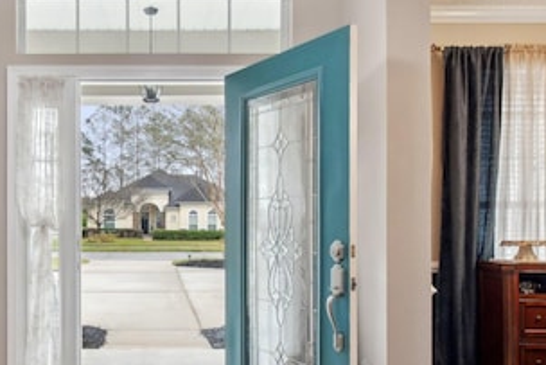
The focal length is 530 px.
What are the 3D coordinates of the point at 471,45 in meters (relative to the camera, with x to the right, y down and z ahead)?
(1.49, -1.04, 4.76)

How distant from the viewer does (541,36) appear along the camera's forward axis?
16.3ft

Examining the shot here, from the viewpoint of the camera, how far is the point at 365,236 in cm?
304

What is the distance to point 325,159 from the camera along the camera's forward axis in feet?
8.78

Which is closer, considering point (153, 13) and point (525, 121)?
point (153, 13)

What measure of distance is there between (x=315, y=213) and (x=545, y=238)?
8.76ft

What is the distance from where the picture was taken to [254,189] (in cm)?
310

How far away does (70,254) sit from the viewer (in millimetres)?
3012

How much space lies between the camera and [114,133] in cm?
771

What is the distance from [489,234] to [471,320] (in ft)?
2.22

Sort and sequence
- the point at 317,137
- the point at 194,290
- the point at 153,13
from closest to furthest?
the point at 317,137 < the point at 153,13 < the point at 194,290

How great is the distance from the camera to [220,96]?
5.64 m

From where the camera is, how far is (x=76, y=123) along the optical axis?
309 cm

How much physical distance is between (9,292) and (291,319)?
165 centimetres

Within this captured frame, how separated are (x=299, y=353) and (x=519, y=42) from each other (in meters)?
3.39

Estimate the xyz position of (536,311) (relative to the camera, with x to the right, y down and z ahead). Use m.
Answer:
(1.79, 0.93, 4.14)

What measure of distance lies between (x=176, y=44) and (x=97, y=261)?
5985mm

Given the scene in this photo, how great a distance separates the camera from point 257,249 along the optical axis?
306 cm

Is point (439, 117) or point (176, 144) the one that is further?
point (176, 144)

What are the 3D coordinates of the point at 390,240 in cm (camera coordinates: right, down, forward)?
(56, 30, 285)

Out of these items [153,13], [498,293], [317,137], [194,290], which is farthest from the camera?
[194,290]

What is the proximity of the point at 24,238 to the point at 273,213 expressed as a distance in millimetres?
1482

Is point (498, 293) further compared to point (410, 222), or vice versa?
point (498, 293)
